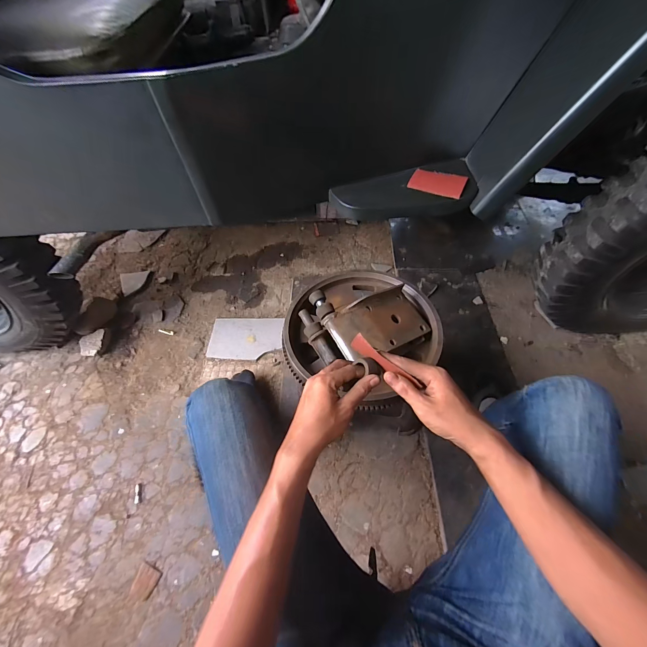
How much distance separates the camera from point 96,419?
35.60 inches

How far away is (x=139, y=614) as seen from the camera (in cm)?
64.3

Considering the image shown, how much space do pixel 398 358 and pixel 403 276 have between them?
870mm

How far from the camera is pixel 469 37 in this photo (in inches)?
21.69

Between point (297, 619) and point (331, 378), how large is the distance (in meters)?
0.259

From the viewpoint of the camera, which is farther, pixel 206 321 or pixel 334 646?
pixel 206 321

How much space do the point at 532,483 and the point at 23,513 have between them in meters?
1.122

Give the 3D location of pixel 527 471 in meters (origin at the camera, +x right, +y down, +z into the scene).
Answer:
(0.210, 0.152, 0.312)

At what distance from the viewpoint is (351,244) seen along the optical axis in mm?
1321

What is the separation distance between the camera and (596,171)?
3.268ft

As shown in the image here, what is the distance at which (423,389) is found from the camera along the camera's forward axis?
368mm

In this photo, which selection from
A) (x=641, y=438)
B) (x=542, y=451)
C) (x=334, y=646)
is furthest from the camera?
(x=641, y=438)

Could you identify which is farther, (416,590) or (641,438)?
(641,438)

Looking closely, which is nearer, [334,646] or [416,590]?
[334,646]

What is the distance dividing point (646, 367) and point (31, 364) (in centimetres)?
198.4

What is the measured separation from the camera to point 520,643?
323 mm

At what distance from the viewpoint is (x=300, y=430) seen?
34.2 cm

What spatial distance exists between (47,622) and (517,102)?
1384mm

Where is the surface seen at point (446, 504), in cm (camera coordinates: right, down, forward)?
(29.6, 43.5, 72.9)

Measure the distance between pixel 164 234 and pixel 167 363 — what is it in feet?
2.413

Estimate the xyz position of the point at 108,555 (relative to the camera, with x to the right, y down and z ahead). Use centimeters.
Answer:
(-49.7, 53.6, 70.3)

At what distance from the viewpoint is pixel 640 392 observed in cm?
88.1

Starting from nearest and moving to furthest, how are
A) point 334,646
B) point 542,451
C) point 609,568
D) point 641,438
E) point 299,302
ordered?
point 609,568 < point 334,646 < point 542,451 < point 299,302 < point 641,438
